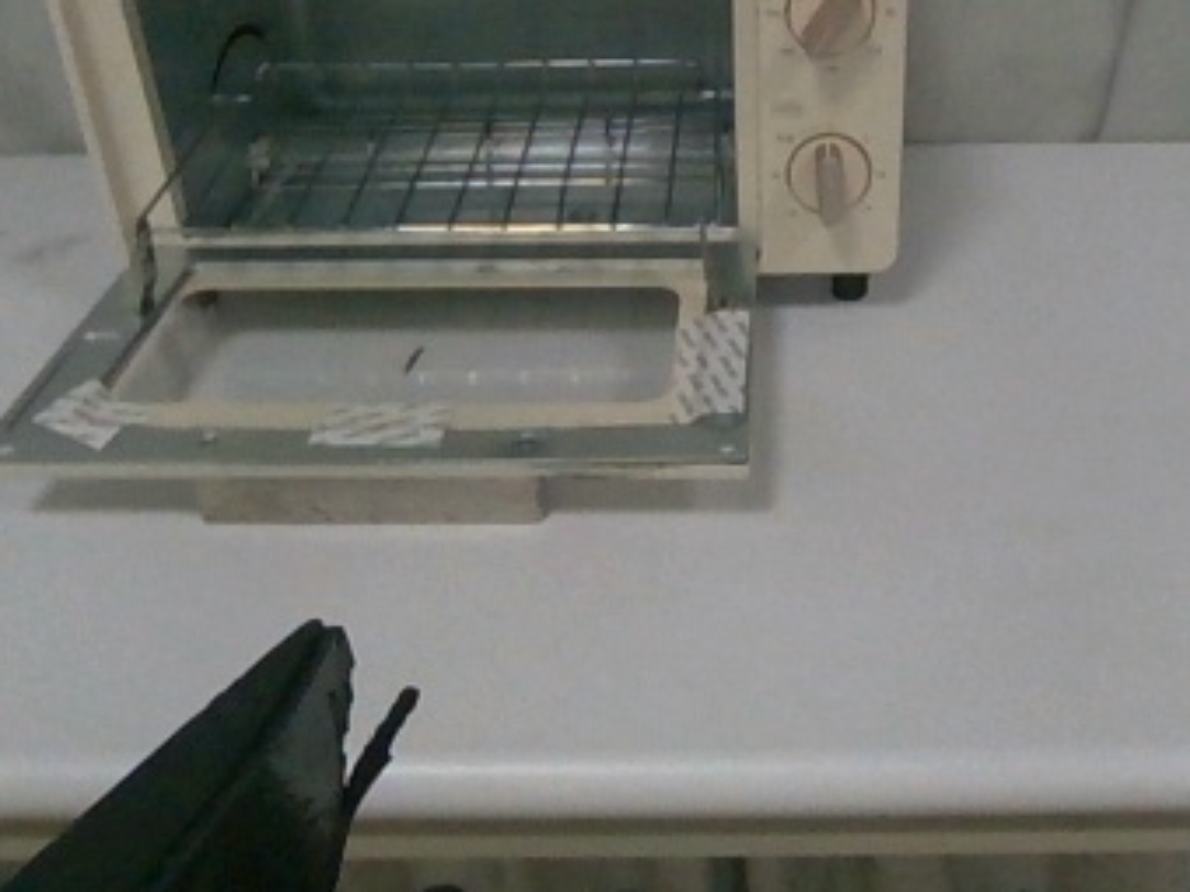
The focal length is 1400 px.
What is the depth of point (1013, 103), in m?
0.788
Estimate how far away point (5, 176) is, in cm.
81.3
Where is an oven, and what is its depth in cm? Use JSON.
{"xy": [470, 99], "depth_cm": 73.5}
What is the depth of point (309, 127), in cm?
73.2
